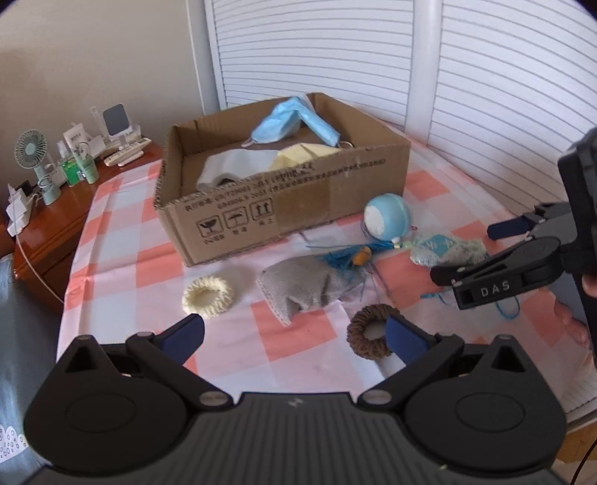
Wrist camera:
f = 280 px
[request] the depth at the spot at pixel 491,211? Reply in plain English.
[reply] The spot at pixel 491,211 appears at a camera distance of 29.3 cm.
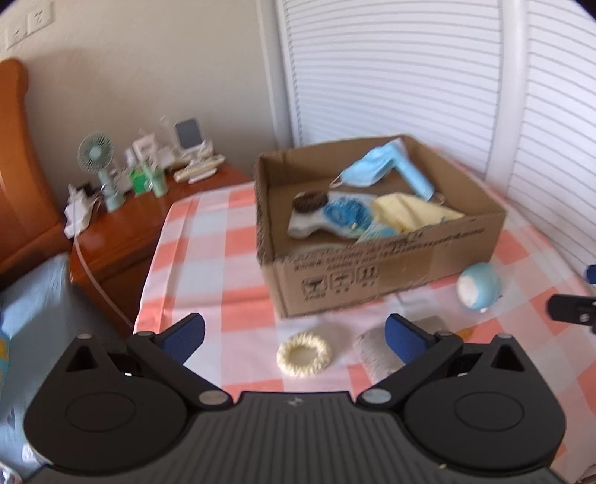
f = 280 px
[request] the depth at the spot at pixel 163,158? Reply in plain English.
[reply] The spot at pixel 163,158 appears at a camera distance of 72.5 cm.
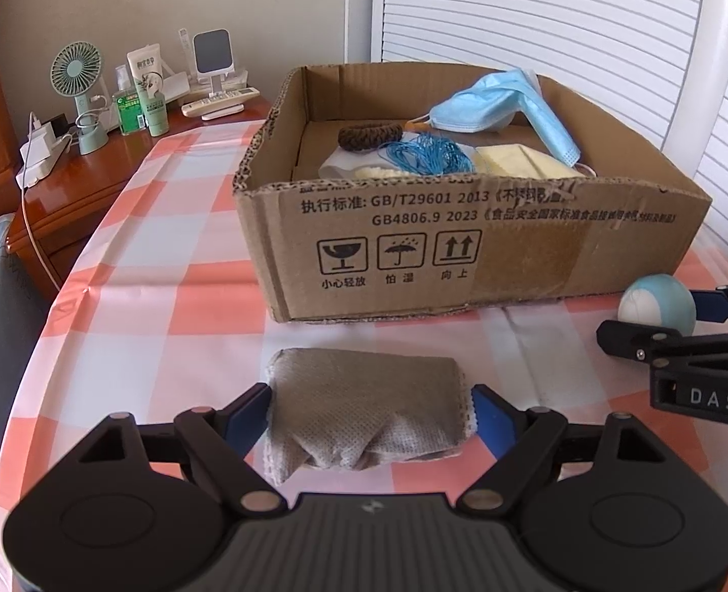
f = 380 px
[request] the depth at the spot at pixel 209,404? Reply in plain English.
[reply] The spot at pixel 209,404 appears at a camera distance of 15.8 cm.
